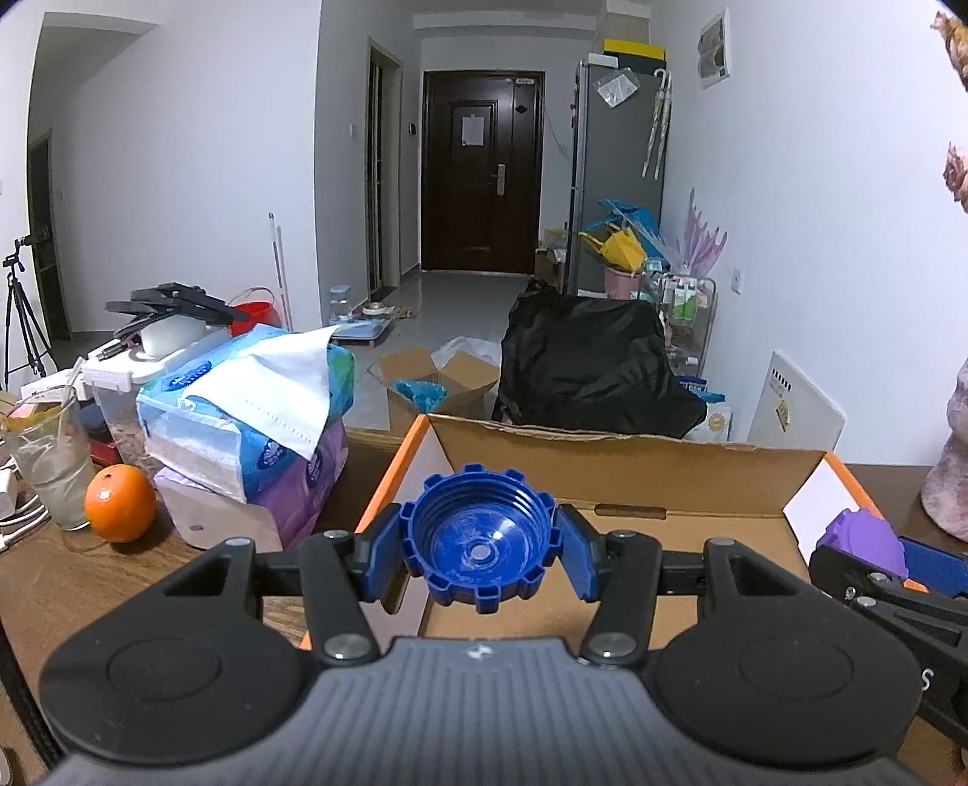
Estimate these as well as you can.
[request] If I'm looking into the lens and want the tissue pack near x=241, y=412 moved next to the blue cap near x=477, y=541, do I move it to my left or right?
[reply] left
[request] Would the blue cap near x=477, y=541 need a longer hook than the orange near x=120, y=503 to pull it in to the camera?
[reply] no
[request] Is there more horizontal room between the orange near x=120, y=503 and the right edge of the photo than between it and the left edge?
[reply] yes
[request] To make the orange near x=120, y=503's bounding box enclose the blue cap near x=477, y=541 as well, do you extend it on the left or right side?
[reply] right
[request] From the viewpoint of someone looking out from the camera, is the tissue pack near x=241, y=412 on their left or right?
[reply] left
